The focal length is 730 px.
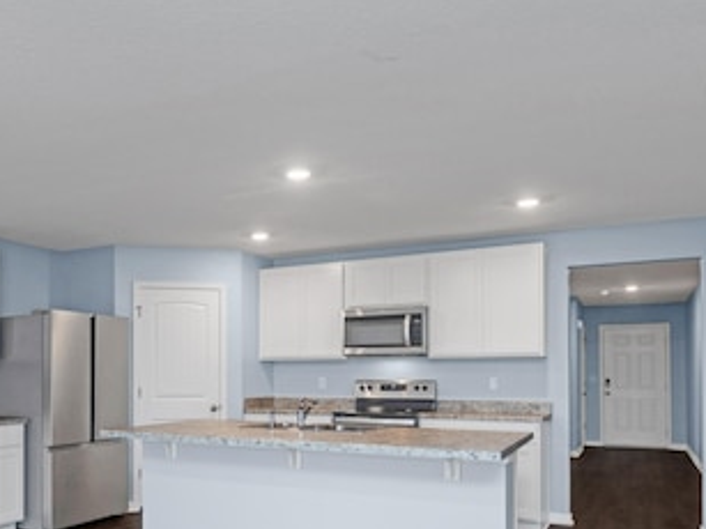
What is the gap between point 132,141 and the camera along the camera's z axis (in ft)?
11.7

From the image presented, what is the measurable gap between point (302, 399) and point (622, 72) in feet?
15.7

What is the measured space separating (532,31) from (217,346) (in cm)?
470

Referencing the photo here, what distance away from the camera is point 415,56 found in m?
2.79

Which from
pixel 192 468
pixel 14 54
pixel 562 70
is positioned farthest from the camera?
pixel 192 468

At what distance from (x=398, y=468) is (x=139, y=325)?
3.33m

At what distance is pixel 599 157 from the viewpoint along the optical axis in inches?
166

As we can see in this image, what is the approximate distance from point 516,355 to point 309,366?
2.01 metres

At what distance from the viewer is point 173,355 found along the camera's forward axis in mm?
6457

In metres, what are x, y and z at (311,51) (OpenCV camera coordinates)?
(-0.16, -0.74, 2.69)

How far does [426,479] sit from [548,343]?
2.74 meters

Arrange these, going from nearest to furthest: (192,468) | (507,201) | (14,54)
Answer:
(14,54), (192,468), (507,201)

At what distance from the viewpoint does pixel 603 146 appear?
402 centimetres

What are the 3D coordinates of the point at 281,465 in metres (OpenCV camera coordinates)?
(-0.41, 1.14, 4.09)

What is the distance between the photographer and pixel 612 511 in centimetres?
670

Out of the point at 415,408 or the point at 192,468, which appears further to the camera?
the point at 415,408

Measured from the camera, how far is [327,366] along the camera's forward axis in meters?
7.14

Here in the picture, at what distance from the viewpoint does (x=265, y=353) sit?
702cm

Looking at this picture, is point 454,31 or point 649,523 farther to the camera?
point 649,523

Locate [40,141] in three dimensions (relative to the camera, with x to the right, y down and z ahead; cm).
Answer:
(-154, -61, 347)

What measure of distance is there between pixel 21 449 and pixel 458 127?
3916 millimetres

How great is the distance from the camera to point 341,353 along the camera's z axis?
266 inches

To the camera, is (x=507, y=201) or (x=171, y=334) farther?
(x=171, y=334)
